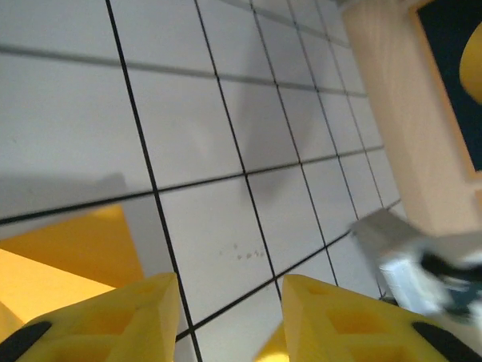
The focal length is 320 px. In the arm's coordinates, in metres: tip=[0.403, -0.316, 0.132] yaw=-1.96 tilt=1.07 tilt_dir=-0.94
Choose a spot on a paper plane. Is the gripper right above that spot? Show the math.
Paper plane: pixel (59, 253)
Where the gripper would land: (79, 294)
Offset right in the picture: about -0.014 m
Offset up in the picture: about 0.021 m
Picture right, in the arm's axes = (cos(yaw), sin(yaw)) = (cos(-1.96), sin(-1.96)) = (-0.379, -0.925)
Picture up, in the arm's axes = (-sin(yaw), cos(yaw)) = (0.925, -0.379)
Move = offset right * picture right + offset up * picture up = -0.014 * (-0.379, -0.925) + 0.021 * (0.925, -0.379) = (0.025, 0.005) m
New position = tip + move = (0.403, -0.316) + (0.025, 0.005) = (0.428, -0.311) m
Length of the move = sqrt(0.025^2 + 0.005^2) = 0.025 m
Lined up (within 0.02 m)? 0.025 >= 0.02, so no
